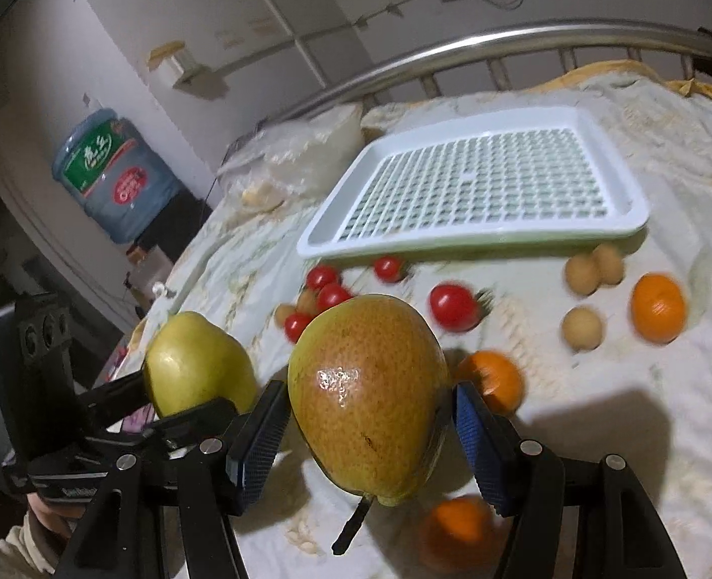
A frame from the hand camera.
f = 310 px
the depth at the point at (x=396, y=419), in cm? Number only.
8.6
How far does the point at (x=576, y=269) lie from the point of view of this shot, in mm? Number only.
159
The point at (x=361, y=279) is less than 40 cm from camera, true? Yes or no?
yes
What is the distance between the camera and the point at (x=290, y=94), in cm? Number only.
92.0
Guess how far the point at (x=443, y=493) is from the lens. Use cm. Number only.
13.1
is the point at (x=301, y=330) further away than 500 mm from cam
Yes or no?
no
